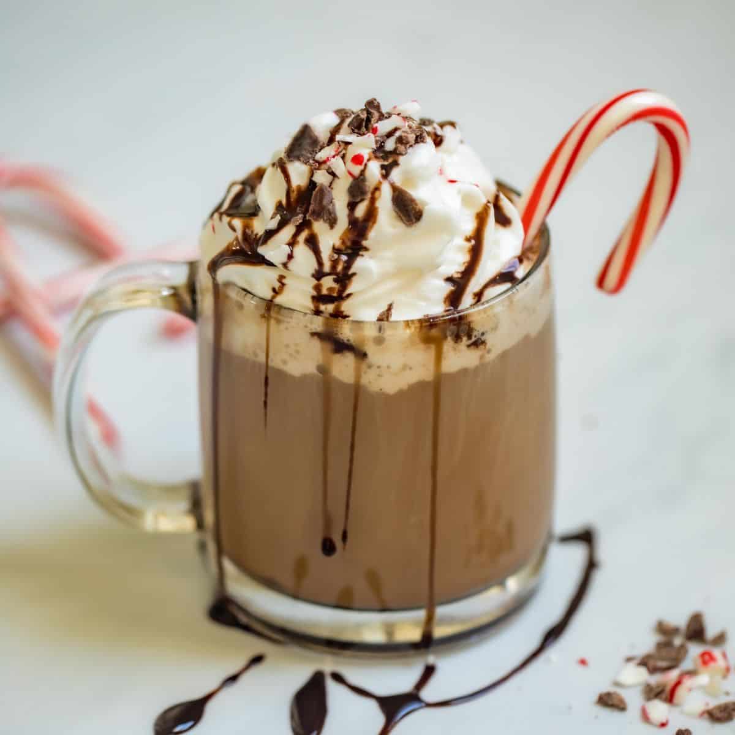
> Is the candy cane near column 652, row 192 nearer than 100 cm to the camera or not? Reply YES or NO.
YES.
> The clear glass mug near column 348, row 456 — depth (cm)? Tell me briefly.
Close to 42.8 cm.
> The spot at pixel column 259, row 294 — depth (cm)? Tell me briefly.
About 42.2 cm from the camera.
> What's the camera depth reading for the spot at pixel column 369, row 534 (cm)? Tell me briefly.
The camera is 43.8 cm from the spot at pixel column 369, row 534.
> What's the range from the camera to the hot chocolate (cm)? Tell me briefly.
That's 41.7 cm.
> camera to the crushed chocolate piece near column 664, row 657 distance pls
In cm, please. Tell me briefly.
Around 45.8 cm.
> Which is farther away in this picture, the spot at pixel column 1, row 306 or the spot at pixel column 358, row 591? Tell me briefly.
The spot at pixel column 1, row 306 is further.
> Q: distance between the hot chocolate near column 377, row 372 and the crushed chocolate piece near column 664, row 657 (cm)? Tell me briefly.
Roughly 10.8 cm.
